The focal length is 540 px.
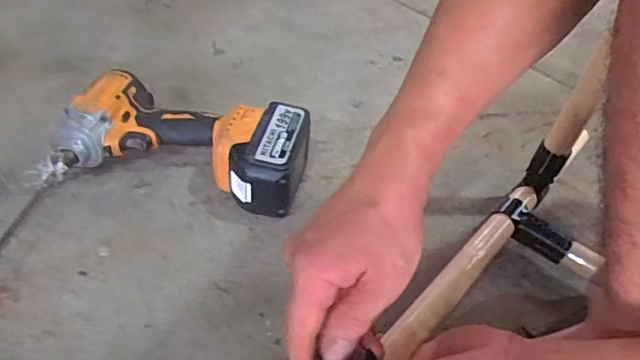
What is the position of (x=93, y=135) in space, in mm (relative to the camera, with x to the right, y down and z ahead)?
(-239, -47, 573)

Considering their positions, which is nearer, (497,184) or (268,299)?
(268,299)

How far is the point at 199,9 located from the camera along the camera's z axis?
0.93 m

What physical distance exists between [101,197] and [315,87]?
328mm

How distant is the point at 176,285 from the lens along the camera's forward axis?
1.635 feet

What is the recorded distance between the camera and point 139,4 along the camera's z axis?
3.099 feet

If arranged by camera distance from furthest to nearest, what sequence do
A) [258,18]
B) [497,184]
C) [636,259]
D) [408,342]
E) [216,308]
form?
[258,18]
[497,184]
[216,308]
[408,342]
[636,259]

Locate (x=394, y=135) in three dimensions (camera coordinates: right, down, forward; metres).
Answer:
(0.048, -0.029, 0.349)

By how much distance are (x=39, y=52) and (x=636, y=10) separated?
786 millimetres

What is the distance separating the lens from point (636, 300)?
34.5cm

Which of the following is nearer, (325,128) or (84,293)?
(84,293)

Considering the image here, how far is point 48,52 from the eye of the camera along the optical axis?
789mm

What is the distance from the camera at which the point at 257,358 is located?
0.45 meters

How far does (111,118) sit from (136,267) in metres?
0.17

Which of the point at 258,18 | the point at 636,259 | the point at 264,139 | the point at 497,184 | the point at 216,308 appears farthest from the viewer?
the point at 258,18

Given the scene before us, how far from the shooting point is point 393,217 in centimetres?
33.5

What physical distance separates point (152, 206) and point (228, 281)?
5.03 inches

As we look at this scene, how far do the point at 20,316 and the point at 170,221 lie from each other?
0.16 metres

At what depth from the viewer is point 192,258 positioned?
20.53 inches

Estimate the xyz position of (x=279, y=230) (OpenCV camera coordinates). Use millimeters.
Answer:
(-42, 52, 561)

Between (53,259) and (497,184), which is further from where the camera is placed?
(497,184)

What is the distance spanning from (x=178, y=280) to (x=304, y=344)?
0.658 feet

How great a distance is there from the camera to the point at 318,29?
0.90 meters
